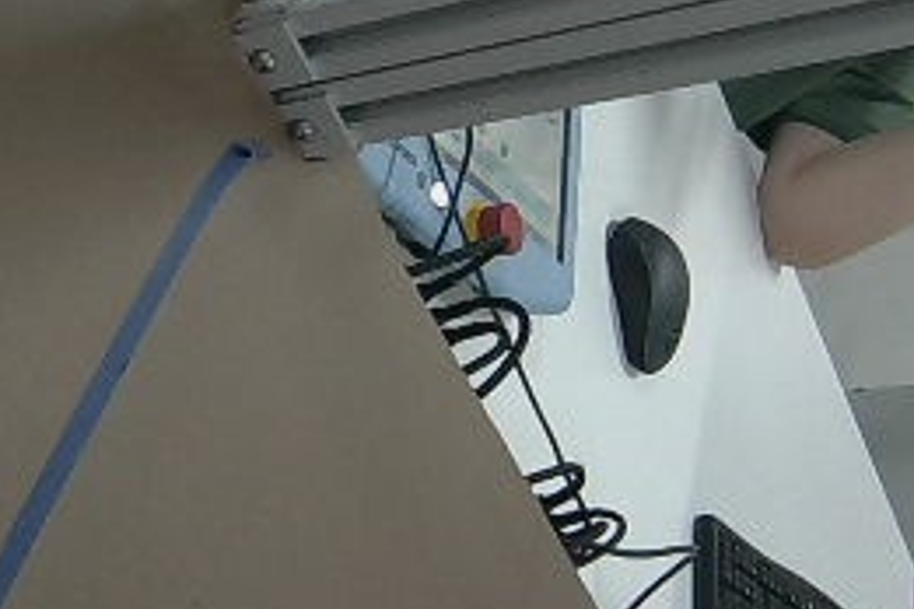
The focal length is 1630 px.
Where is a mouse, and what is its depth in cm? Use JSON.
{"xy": [646, 257], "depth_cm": 111.8}
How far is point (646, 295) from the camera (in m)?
1.114
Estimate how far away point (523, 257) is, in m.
0.928
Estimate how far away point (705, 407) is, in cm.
124.6
